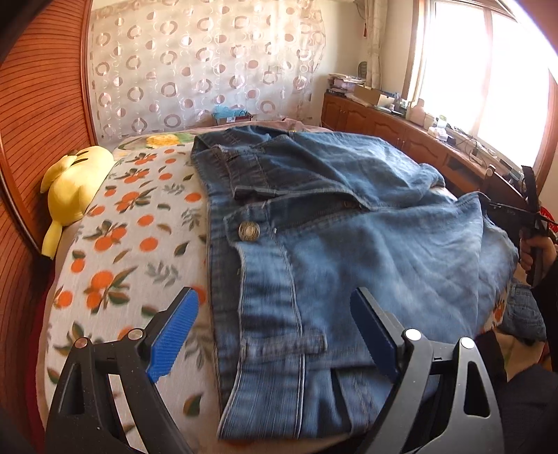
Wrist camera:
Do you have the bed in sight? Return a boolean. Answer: true
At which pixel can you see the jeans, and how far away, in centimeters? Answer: (x=314, y=216), 21.1 centimetres
